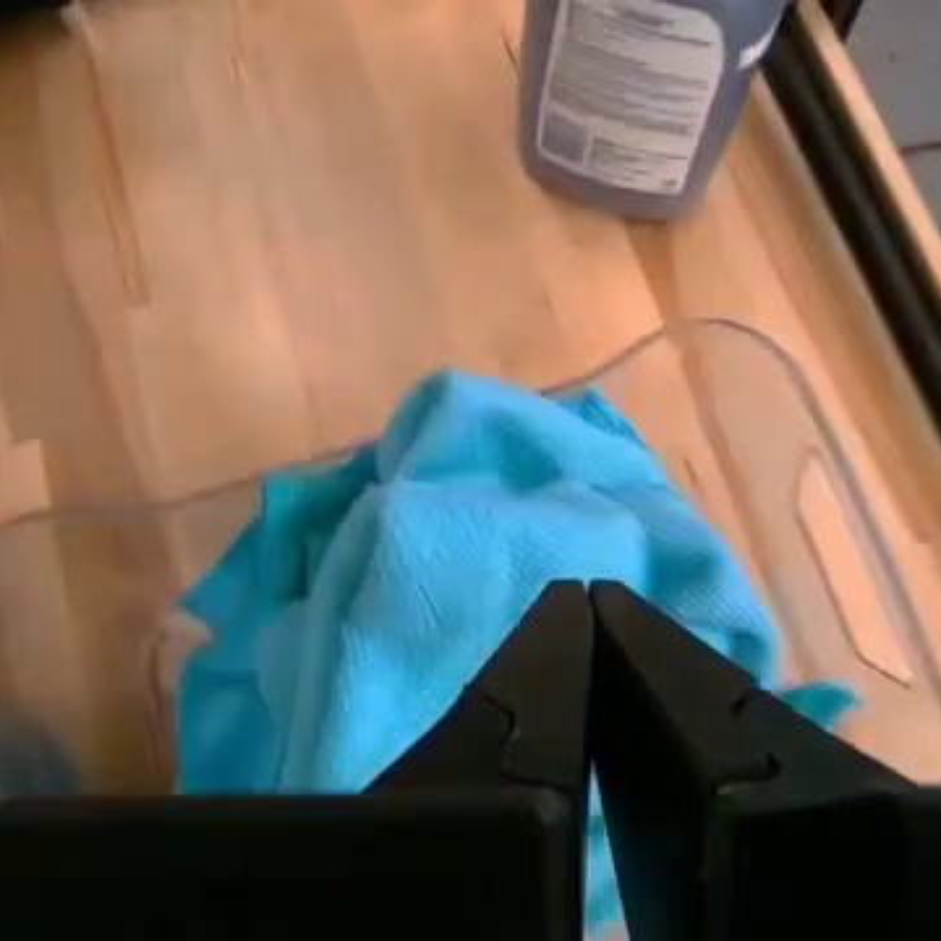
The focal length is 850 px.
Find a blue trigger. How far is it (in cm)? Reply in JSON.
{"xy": [644, 95], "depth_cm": 31.4}
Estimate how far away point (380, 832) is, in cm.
3.4
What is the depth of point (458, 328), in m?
0.370
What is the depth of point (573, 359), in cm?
36.8
